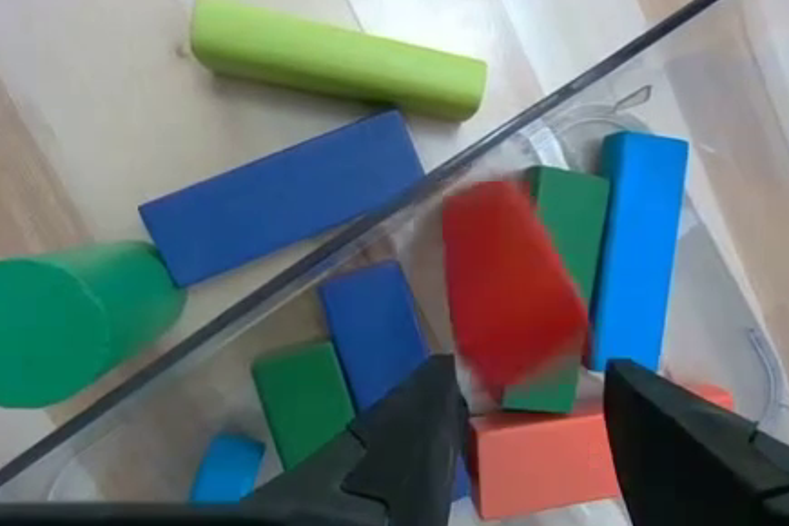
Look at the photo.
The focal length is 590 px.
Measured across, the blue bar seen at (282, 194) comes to 1in.
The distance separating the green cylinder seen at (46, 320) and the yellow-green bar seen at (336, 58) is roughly 4in.
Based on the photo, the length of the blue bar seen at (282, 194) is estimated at 3in.
